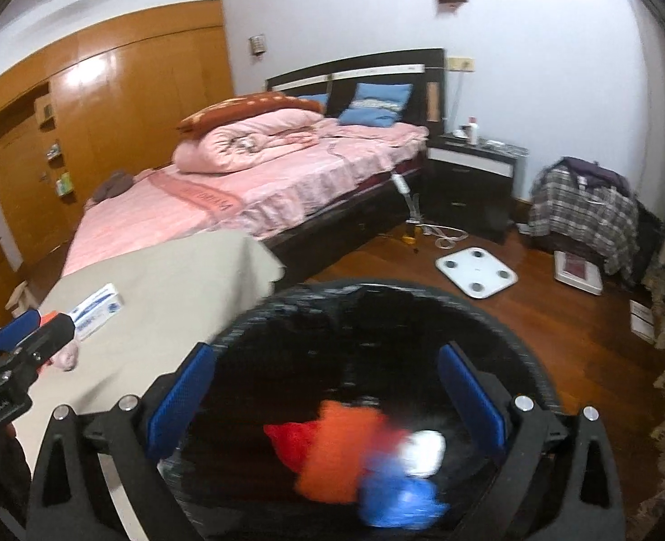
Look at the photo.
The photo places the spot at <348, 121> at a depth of 1.57 m.
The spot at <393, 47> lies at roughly 1.36 m from the camera.
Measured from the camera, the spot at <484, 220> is 1.24 m away.
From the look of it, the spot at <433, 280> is 1.08 m from the camera.
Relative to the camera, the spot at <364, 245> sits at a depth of 1.36 m.
